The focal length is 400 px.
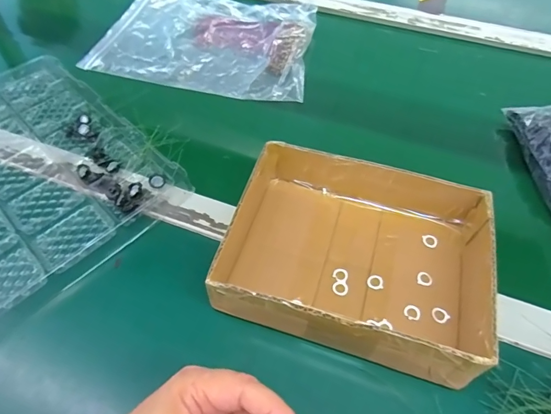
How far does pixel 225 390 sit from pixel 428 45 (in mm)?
563

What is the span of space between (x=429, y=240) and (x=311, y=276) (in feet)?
0.391

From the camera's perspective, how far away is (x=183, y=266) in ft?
1.197

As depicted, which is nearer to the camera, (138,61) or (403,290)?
(403,290)

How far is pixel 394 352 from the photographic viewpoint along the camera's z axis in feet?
0.928

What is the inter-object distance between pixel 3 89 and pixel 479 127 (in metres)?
0.620

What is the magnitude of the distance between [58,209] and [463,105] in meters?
0.510

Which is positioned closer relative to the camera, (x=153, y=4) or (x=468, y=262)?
(x=468, y=262)

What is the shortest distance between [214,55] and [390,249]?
38.1 cm

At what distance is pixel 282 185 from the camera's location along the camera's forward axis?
414 mm

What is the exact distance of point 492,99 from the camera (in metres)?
0.532

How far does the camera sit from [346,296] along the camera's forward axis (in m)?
0.345

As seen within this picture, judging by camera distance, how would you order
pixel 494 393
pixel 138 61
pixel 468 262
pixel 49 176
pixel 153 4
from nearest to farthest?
pixel 494 393 → pixel 468 262 → pixel 49 176 → pixel 138 61 → pixel 153 4

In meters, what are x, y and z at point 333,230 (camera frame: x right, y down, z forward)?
(0.055, 0.022, 0.384)

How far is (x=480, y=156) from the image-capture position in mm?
497

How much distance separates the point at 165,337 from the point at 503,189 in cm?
40.2

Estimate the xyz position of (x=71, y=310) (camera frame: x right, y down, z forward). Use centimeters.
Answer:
(-17.6, 8.9, 34.2)

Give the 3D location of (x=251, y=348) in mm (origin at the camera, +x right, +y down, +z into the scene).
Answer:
(-20, 117, 332)

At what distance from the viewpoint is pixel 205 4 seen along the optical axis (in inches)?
25.38

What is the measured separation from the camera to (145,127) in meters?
0.436

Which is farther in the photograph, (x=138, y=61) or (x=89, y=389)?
(x=138, y=61)

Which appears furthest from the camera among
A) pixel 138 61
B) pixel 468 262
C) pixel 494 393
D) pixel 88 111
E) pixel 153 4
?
pixel 153 4

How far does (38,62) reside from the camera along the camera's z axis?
524mm
